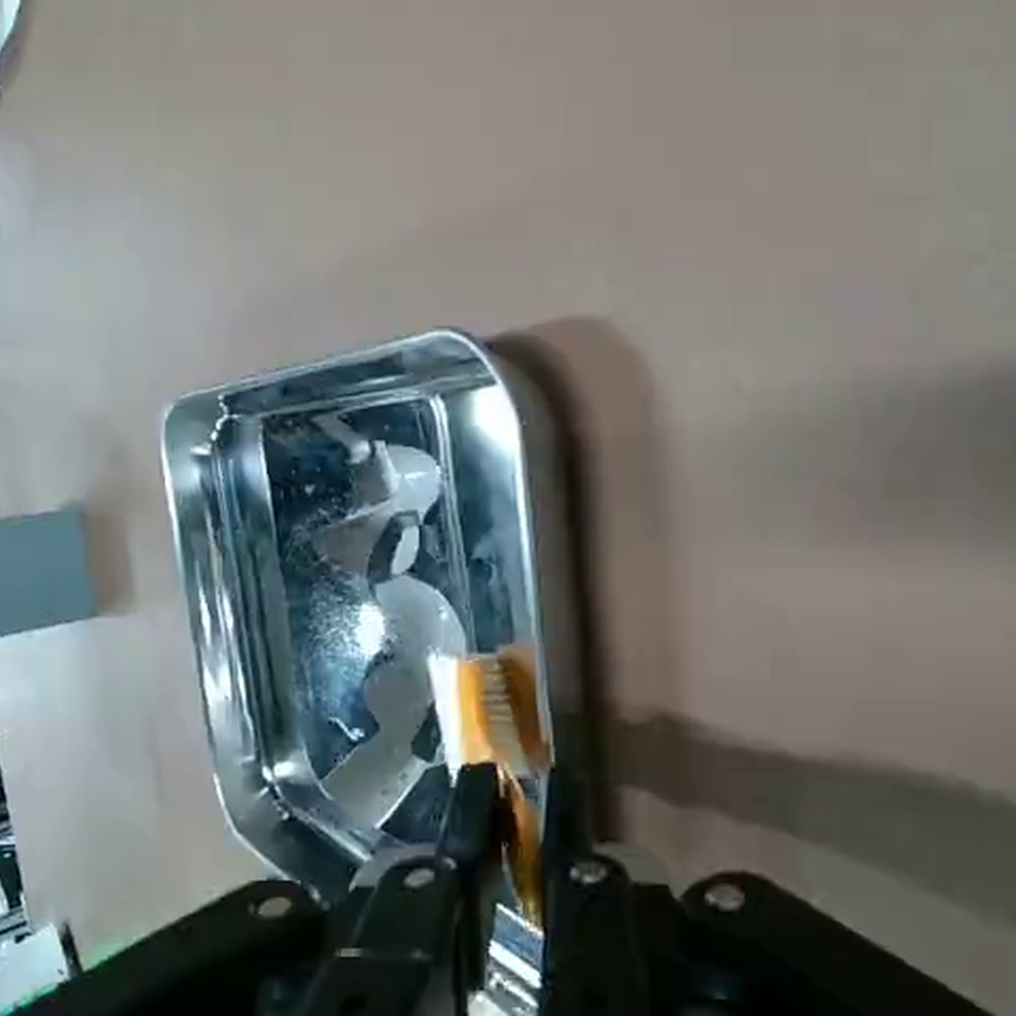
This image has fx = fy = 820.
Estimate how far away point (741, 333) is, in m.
0.16
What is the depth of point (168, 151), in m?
0.39
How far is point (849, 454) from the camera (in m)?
0.14
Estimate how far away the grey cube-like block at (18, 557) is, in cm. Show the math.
Real size ≈ 8.8 cm
Edges: (12, 516), (30, 629)
Apparent size = √((30 - 12)² + (629 - 516)²) = 114 px
Distance from the camera = focal length × real size / apparent size = 820 × 8.8 / 114 = 63.3 cm
